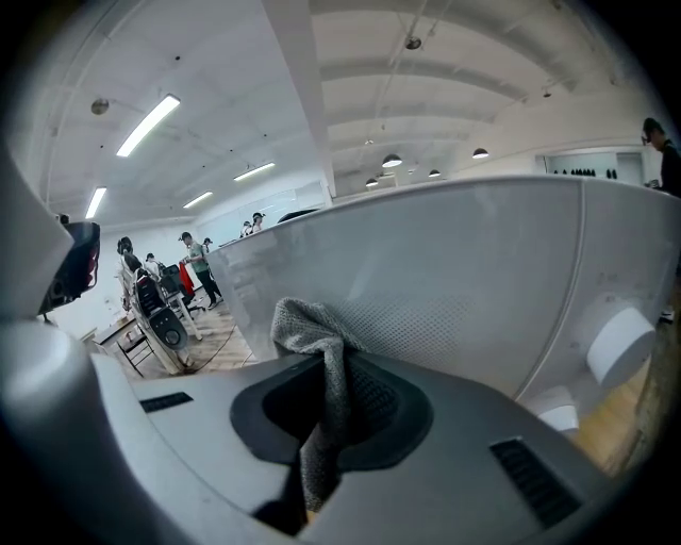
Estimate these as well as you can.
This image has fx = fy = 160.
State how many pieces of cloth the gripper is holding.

One

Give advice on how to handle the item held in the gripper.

Keep a steady grip on the fabric and move it slowly so that it doesn't snag or slip.

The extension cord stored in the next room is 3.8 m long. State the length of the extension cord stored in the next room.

The extension cord is 3.8 m long.

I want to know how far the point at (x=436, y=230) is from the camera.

about 8.6 cm

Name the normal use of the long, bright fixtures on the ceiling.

Lighting the room

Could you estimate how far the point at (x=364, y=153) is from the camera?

about 500.7 cm

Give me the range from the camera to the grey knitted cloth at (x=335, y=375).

about 8.1 cm

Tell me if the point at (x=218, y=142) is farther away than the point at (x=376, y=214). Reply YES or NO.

YES

